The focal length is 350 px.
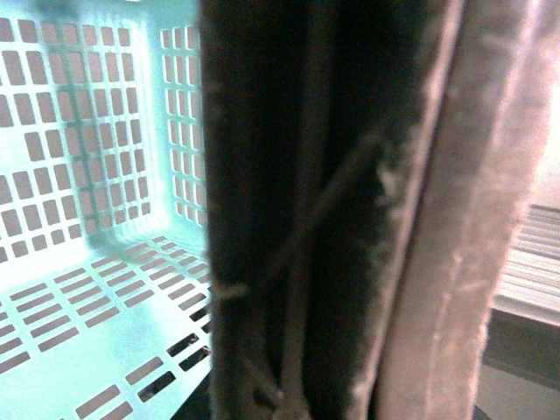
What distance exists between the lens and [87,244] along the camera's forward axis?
31.0cm

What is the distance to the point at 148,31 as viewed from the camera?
27.9cm

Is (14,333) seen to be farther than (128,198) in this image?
No

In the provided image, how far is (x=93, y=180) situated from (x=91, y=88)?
0.247ft

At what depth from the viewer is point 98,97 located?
278 millimetres

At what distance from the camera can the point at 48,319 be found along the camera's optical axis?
24.8 cm

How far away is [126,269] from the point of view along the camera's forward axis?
29.4 cm

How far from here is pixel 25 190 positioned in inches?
10.42

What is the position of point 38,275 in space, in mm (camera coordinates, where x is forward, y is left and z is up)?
(282, 196, -49)

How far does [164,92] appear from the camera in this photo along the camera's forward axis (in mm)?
301

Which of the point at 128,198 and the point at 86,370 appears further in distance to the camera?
the point at 128,198

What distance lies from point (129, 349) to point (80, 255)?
0.117 m

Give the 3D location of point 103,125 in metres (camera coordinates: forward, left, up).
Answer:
(0.288, 0.146, 0.074)

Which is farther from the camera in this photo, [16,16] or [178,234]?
[178,234]

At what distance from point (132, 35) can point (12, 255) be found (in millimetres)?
200

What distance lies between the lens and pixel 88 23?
0.256 m

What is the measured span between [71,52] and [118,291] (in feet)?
0.598

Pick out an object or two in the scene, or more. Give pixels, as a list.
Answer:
- handle [297, 220]
